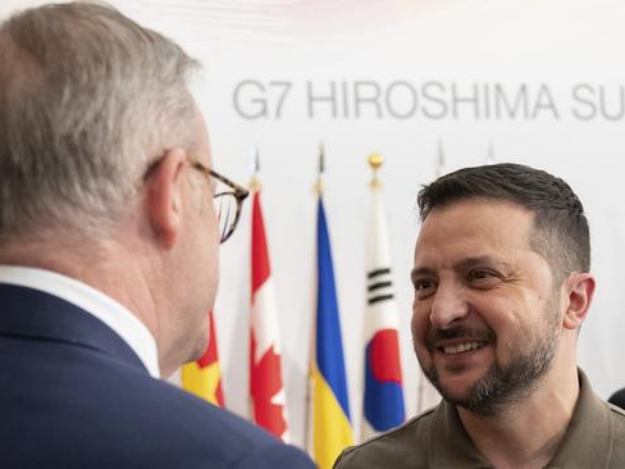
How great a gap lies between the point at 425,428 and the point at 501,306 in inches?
12.7

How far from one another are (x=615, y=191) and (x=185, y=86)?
526 centimetres

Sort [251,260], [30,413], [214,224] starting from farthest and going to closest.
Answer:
[251,260] → [214,224] → [30,413]

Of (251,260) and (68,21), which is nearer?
(68,21)

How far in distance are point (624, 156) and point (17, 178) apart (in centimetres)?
548

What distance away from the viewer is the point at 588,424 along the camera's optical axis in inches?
97.7

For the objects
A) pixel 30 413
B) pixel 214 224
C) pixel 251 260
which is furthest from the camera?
pixel 251 260

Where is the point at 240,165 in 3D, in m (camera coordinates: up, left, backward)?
(0.32, 0.34, -5.96)

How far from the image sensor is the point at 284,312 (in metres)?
6.02

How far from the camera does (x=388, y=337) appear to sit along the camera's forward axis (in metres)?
5.70

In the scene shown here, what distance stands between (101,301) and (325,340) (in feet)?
14.7

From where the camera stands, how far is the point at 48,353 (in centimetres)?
126

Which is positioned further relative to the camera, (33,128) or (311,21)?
(311,21)

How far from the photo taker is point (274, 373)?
222 inches

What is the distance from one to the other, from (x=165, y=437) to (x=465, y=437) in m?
1.42

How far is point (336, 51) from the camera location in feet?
20.4

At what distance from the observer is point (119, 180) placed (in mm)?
1333

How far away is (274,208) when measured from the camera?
6.05m

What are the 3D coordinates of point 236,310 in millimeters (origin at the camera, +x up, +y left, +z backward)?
(-351, 351, -5912)

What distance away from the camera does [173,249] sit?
1.38 meters

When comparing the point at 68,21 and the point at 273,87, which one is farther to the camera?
the point at 273,87

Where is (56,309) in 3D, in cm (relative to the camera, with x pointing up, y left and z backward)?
(-7, 25, -128)

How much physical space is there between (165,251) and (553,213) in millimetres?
1408
